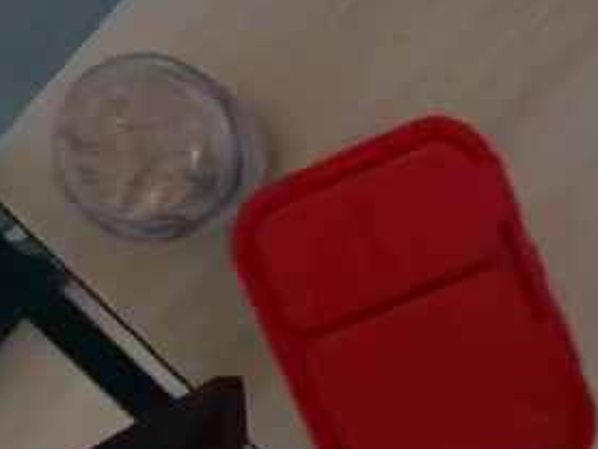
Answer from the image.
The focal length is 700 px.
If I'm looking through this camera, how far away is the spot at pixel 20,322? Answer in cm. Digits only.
37.4
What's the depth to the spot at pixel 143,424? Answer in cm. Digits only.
8.7
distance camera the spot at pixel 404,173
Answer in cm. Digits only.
11.5
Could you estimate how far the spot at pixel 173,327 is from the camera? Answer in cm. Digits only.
20.4
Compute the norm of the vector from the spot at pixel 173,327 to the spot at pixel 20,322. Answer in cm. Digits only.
20.1
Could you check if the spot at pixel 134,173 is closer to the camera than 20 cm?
yes
